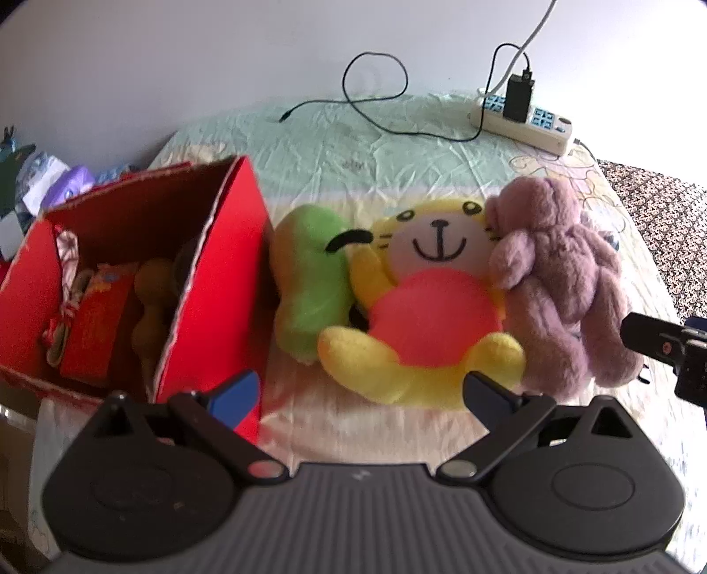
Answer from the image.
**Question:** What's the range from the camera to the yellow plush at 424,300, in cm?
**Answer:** 19.8 cm.

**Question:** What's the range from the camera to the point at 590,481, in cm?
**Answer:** 4.8 cm.

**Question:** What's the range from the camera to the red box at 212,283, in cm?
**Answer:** 17.9 cm.

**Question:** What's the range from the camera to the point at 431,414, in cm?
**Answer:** 23.4 cm.

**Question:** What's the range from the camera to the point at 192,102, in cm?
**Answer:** 51.4 cm.

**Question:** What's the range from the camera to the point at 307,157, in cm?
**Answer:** 42.6 cm.

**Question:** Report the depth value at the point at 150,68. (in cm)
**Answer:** 42.9 cm.

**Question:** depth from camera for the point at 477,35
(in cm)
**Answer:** 41.3 cm.

